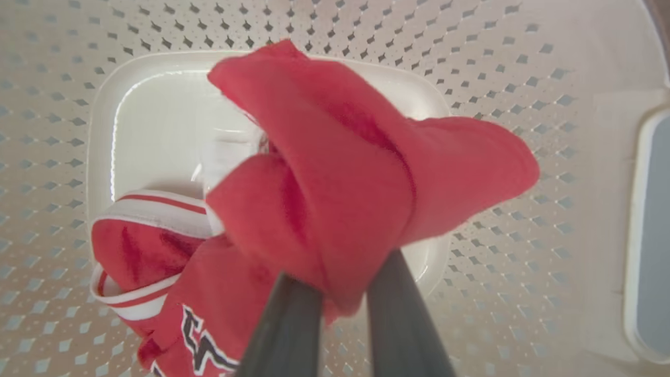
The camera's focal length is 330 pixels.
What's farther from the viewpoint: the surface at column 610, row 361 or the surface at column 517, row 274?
The surface at column 517, row 274, by depth.
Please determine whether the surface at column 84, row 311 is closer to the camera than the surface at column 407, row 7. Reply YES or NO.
NO.
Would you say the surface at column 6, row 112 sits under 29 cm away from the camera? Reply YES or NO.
YES.
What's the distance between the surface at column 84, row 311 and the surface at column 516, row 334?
Close to 25.4 cm.
